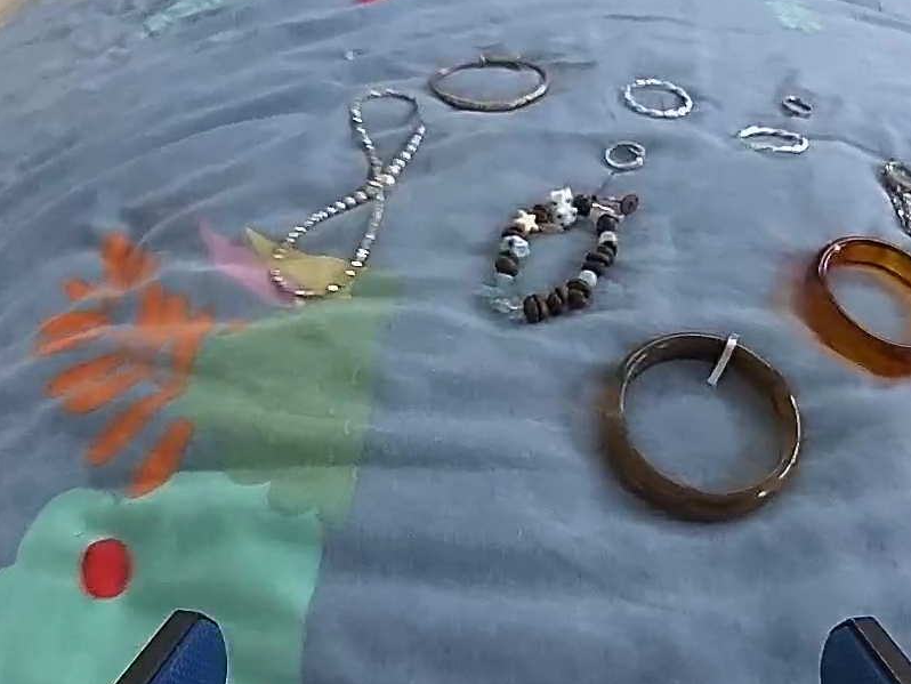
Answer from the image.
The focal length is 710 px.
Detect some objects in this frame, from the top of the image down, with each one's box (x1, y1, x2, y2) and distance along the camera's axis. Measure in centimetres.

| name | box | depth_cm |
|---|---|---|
| silver keychain | [269, 89, 427, 299] | 32.1 |
| silver ring | [735, 126, 811, 155] | 35.7 |
| beaded bracelet | [490, 188, 638, 324] | 30.4 |
| dark brown bangle | [599, 333, 803, 522] | 23.1 |

